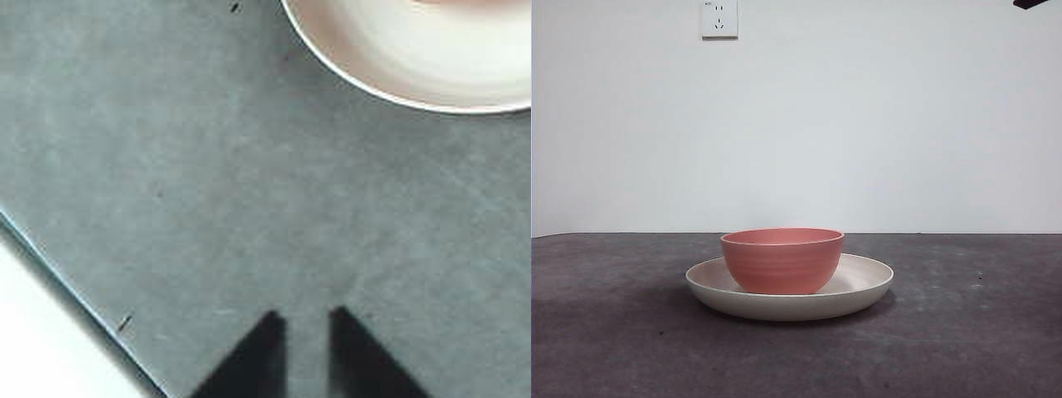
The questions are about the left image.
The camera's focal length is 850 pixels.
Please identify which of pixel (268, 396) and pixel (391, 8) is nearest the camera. Pixel (268, 396), I think.
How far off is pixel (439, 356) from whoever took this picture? About 32.6 centimeters from the camera.
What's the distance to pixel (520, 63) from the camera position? Close to 34.1 centimeters.
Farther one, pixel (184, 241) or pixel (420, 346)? Pixel (184, 241) is farther.
